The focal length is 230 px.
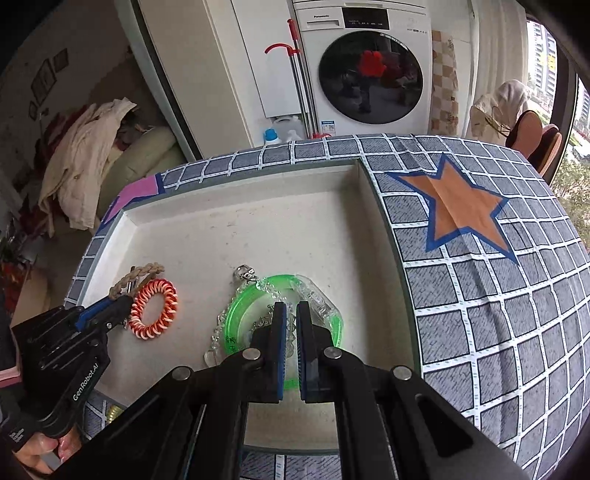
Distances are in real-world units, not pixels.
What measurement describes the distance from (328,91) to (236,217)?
982 mm

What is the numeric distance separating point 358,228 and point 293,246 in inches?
2.23

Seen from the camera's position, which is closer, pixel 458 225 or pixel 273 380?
pixel 273 380

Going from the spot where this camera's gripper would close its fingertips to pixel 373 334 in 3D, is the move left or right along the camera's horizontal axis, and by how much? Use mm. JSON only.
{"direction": "right", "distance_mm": 53}

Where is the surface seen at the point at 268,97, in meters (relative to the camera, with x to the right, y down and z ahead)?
(-0.103, -0.788, 0.963)

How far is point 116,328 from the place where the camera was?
0.169 meters

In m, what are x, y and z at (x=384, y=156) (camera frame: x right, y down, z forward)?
(0.117, -0.117, 0.242)

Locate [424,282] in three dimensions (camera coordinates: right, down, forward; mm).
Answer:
(101, 22, 146)

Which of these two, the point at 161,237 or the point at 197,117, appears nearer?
the point at 161,237

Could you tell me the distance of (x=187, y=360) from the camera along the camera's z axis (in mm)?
142

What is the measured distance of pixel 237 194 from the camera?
221 mm

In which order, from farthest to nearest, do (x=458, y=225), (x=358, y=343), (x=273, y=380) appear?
(x=458, y=225)
(x=358, y=343)
(x=273, y=380)

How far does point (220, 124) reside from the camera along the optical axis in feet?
2.650

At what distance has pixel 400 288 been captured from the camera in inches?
4.63

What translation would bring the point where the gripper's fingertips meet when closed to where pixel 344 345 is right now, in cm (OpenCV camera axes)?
(3.4, 2.2, 0.3)

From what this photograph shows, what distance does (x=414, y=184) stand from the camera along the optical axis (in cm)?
20.4

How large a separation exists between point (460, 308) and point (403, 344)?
2.60 inches

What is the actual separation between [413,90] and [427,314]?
1.132 metres

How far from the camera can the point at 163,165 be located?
0.842 metres

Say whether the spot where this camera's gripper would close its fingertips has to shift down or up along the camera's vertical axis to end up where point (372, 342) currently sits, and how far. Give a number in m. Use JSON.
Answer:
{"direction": "down", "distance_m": 0.020}

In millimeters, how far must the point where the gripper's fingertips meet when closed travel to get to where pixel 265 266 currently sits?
59

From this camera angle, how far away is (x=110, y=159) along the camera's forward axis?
0.703m

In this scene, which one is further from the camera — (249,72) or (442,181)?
(249,72)

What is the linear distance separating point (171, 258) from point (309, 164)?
16.1 cm

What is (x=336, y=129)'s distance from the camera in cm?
102.3

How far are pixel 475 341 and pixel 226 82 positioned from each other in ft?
3.114

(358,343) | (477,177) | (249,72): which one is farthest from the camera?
(249,72)
